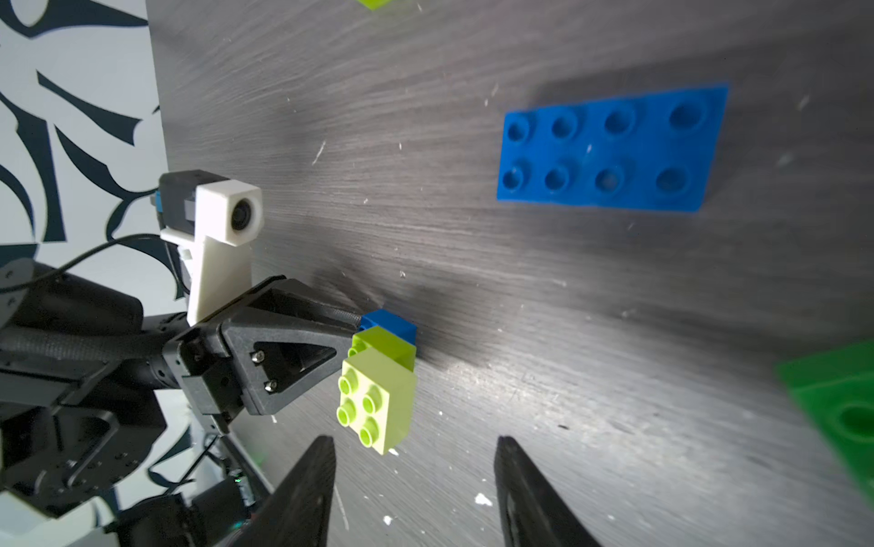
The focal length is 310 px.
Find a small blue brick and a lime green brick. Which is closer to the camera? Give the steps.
Small blue brick: at (614, 152), depth ≈ 10.0 cm
Lime green brick: at (378, 384), depth ≈ 13.7 cm
Depths: 10.0 < 13.7
Answer: small blue brick
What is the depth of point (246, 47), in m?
0.284
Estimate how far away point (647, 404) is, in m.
0.120
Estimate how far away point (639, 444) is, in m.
0.124
